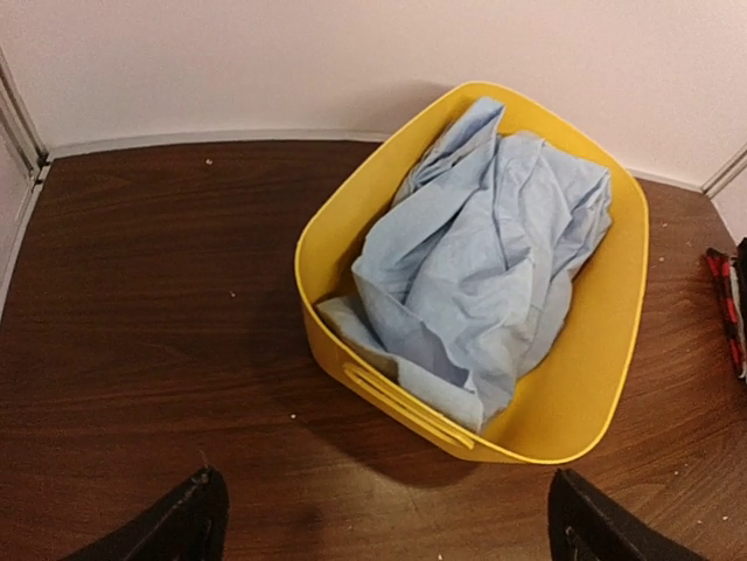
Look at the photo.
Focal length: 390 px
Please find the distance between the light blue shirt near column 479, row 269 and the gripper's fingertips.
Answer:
It measures 23.8 centimetres.
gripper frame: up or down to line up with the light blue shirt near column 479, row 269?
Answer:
The gripper should go down.
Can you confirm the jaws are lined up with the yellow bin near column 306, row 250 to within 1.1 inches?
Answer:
no
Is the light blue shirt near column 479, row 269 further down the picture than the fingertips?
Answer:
No.
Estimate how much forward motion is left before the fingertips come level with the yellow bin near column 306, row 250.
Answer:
Approx. 14.3 centimetres.
